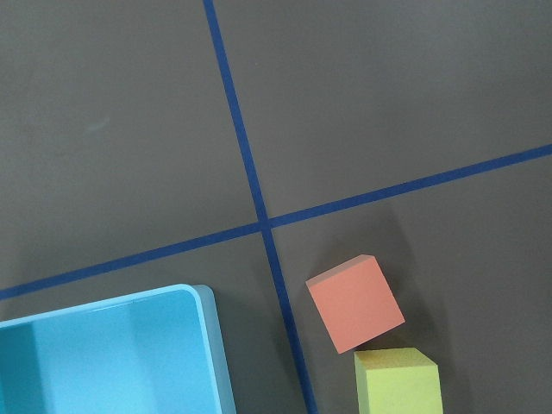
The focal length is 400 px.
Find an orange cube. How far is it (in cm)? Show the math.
Location: (357, 306)
Opposite edges: (322, 317), (388, 286)
Apparent size = √((388 - 322)² + (317 - 286)²) = 73 px
Actual size ≈ 6.2 cm
Distance from the camera = focal length · actual size / apparent size = 400 · 6.2 / 73 = 34.0 cm
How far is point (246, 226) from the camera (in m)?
0.406
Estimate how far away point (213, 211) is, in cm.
40.8
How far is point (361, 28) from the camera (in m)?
0.421
